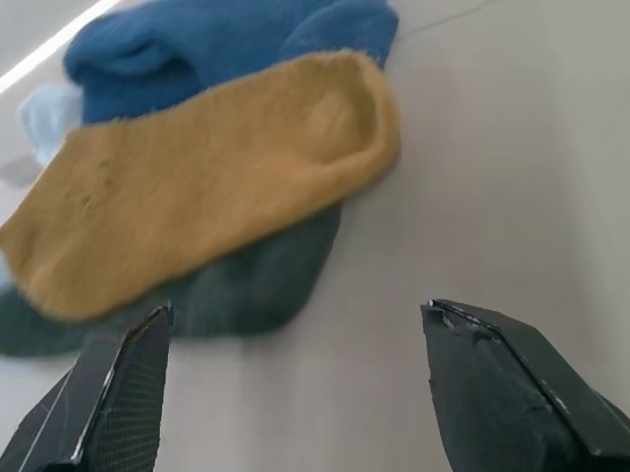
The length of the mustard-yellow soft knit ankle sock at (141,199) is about 18 cm.
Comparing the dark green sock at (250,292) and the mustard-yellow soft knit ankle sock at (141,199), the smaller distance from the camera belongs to the dark green sock.
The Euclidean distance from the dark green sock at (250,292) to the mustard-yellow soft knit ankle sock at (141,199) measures 7 cm.
